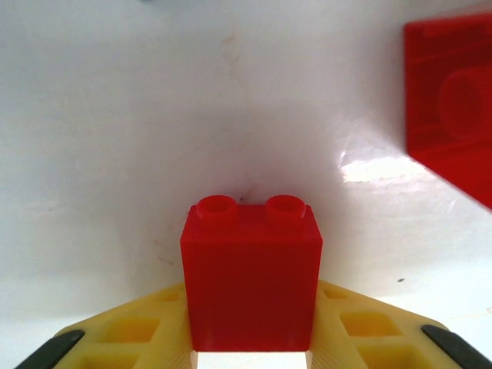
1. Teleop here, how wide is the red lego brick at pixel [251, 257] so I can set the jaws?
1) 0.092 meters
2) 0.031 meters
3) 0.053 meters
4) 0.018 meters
2) 0.031 meters
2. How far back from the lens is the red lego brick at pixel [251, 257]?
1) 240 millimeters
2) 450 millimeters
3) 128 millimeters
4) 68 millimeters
4) 68 millimeters
